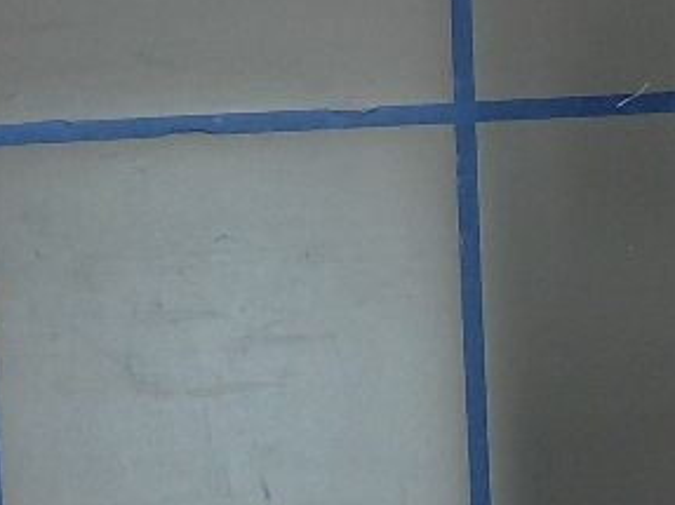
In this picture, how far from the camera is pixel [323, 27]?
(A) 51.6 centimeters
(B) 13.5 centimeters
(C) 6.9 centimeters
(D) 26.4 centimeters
(A)

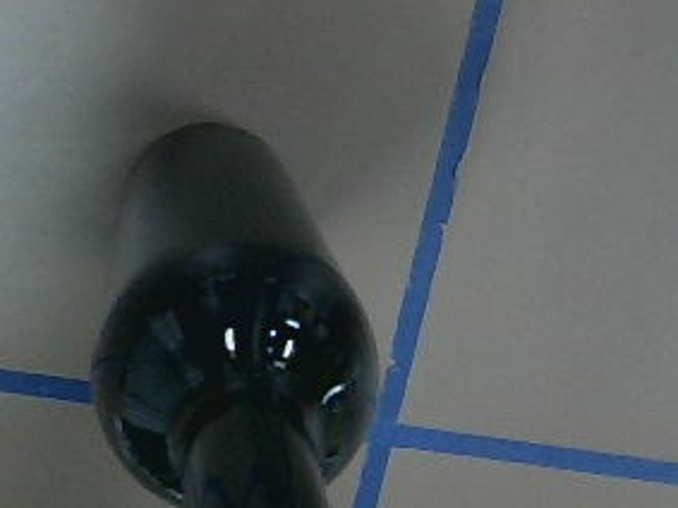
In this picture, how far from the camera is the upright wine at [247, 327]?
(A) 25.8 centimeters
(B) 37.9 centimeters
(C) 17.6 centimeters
(A)

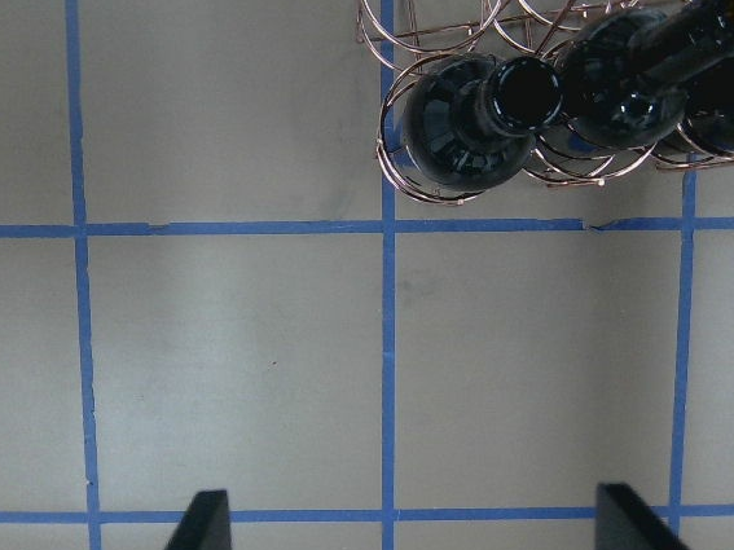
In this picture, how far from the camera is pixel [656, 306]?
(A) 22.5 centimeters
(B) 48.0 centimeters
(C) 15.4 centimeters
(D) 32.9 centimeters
(B)

